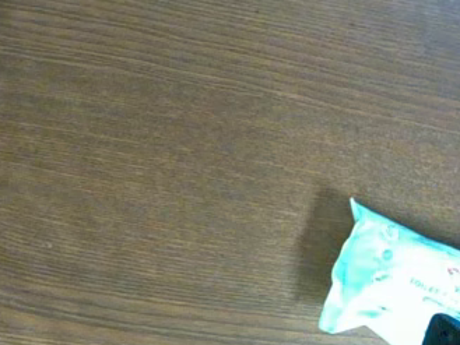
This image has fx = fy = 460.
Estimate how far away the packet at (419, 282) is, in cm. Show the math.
Physical size ~ 6.7 cm
Endpoints: (392, 344), (437, 244)
Size in pixels = sqrt((437 - 392)**2 + (344 - 244)**2) = 110 px
Depth = focal length * physical size / size in pixels = 460 * 6.7 / 110 = 28.0 cm
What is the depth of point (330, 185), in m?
0.301
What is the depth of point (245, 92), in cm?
30.5
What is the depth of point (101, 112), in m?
0.298
